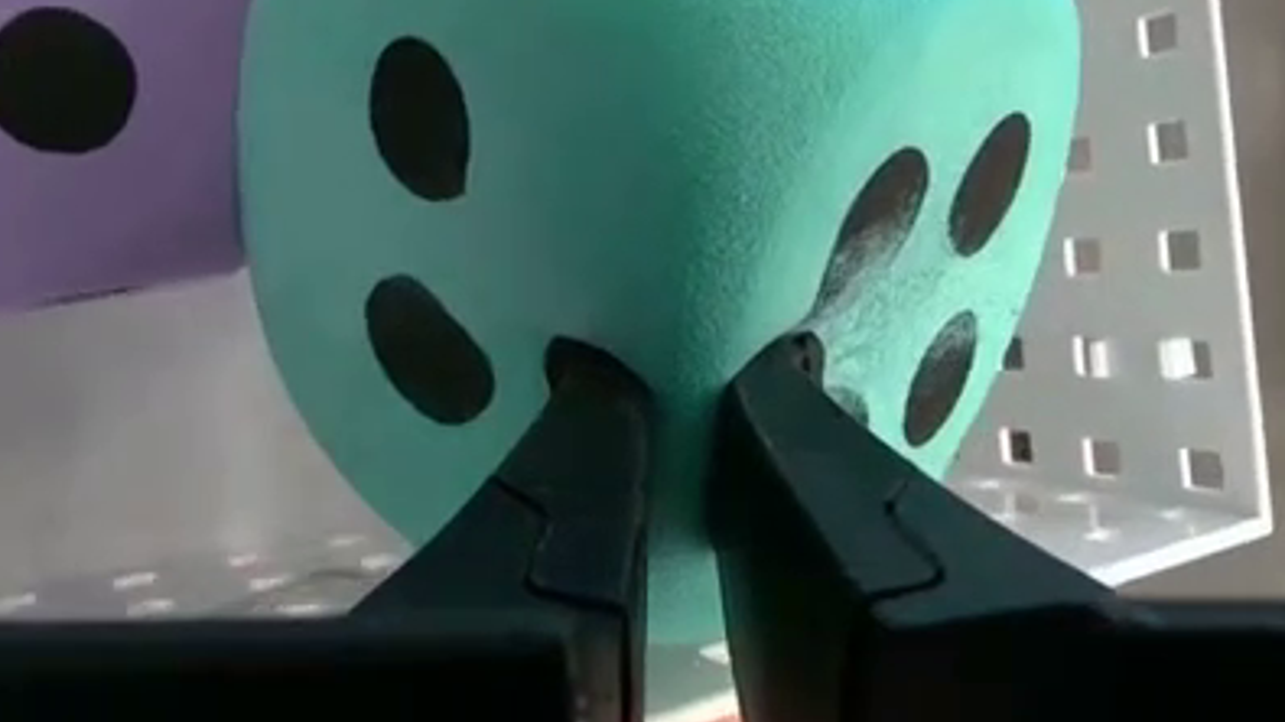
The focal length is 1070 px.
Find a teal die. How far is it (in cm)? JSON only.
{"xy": [658, 128], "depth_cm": 9.0}
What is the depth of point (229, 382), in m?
0.210
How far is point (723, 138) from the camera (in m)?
0.089
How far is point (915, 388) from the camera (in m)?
0.124
